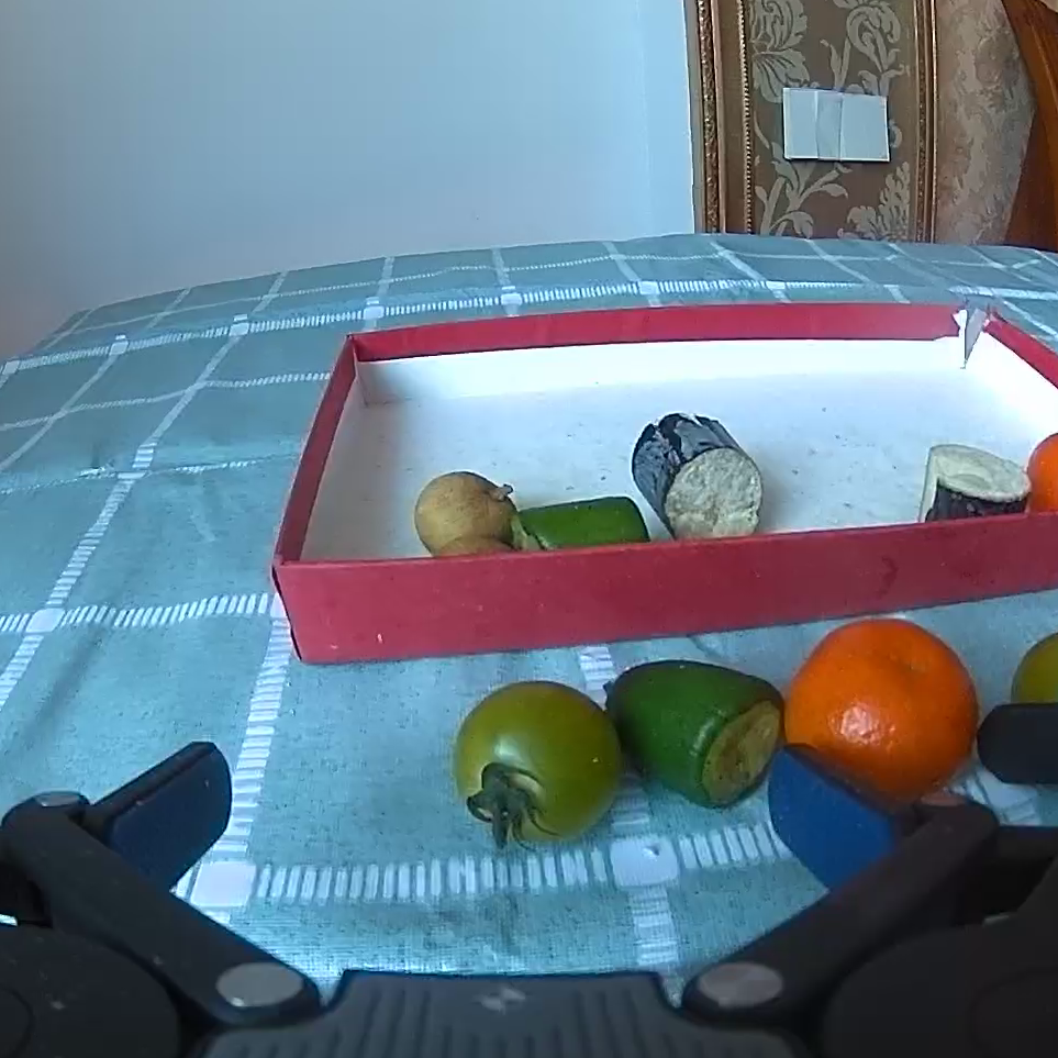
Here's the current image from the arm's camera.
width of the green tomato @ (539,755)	3 centimetres
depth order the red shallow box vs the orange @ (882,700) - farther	The red shallow box
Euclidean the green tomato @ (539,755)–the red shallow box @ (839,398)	27 centimetres
